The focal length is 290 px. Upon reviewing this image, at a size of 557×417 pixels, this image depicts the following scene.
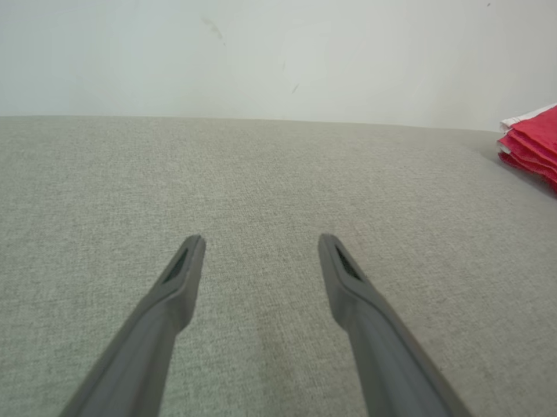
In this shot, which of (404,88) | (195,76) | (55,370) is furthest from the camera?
(404,88)

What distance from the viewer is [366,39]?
0.539 meters

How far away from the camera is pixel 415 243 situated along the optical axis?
203mm

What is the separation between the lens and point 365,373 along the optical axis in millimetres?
69

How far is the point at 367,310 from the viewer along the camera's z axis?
73 mm

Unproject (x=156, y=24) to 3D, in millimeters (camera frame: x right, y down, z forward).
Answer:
(-181, -274, 399)

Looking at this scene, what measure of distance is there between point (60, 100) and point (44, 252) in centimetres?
40.1

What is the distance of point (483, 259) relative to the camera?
20.6 cm

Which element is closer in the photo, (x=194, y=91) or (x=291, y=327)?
(x=291, y=327)

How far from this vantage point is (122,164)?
210mm

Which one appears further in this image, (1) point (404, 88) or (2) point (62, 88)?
(1) point (404, 88)

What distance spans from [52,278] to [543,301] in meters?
0.285

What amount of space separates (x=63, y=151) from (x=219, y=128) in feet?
0.489

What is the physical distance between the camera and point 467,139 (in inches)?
17.76

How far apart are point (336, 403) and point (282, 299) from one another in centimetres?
4.8

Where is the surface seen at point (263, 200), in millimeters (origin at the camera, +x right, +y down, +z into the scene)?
(-11, -6, 205)

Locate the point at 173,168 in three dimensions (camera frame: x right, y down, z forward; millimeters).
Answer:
(-81, -31, 216)

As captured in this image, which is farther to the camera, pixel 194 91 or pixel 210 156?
pixel 194 91

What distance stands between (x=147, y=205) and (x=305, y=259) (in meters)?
0.105

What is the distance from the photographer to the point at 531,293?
0.192 meters

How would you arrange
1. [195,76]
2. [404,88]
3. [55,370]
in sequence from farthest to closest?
[404,88] > [195,76] > [55,370]

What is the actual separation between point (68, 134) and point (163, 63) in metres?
0.256

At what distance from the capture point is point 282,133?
0.318 metres
